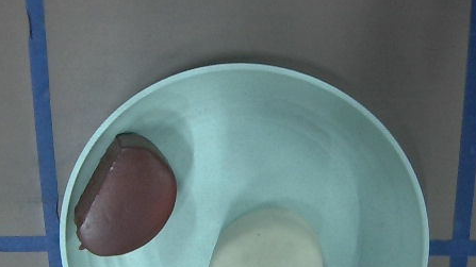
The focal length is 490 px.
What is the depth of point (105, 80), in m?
0.28
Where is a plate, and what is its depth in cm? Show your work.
Position in the image: (251, 135)
Edges: (61, 234), (427, 234)
Size in the image = 427 - 61 = 366 px
Physical size ~ 19.6 cm
Depth = focal length * physical size / size in the image = 490 * 19.6 / 366 = 26.2 cm
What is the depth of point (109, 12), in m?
0.27
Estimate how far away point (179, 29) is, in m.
0.27
